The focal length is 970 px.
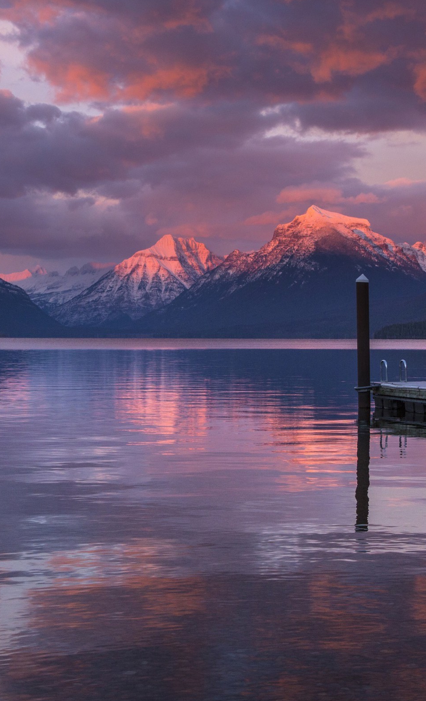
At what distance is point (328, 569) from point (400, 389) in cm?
3465

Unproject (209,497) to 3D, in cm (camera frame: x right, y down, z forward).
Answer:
(-10, 353, 2343)

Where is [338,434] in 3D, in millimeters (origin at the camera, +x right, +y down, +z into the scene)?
(5128, 3432, 39695)

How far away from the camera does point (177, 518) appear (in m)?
20.4

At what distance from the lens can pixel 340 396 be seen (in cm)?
6374

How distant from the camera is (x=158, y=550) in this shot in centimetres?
1698

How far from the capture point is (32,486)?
25.4m

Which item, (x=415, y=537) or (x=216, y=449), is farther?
(x=216, y=449)

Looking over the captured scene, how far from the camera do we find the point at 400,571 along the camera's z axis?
1507 cm

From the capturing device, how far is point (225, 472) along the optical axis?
28306 millimetres

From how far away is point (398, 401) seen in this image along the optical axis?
50231 mm

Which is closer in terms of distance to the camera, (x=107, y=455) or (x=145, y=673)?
(x=145, y=673)

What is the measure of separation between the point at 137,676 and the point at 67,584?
4.16 meters

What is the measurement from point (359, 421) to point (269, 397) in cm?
1698

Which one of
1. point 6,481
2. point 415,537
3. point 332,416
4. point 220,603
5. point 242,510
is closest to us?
point 220,603

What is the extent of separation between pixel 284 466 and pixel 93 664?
61.7ft

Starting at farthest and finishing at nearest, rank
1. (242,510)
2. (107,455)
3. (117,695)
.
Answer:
1. (107,455)
2. (242,510)
3. (117,695)

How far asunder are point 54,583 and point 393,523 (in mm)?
7843

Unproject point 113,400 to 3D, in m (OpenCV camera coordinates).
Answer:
(-6.31, 3.16, 61.76)

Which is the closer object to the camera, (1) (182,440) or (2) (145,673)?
(2) (145,673)

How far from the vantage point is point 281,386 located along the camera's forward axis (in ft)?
251

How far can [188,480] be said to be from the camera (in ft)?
87.6

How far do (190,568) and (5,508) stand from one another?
7693mm
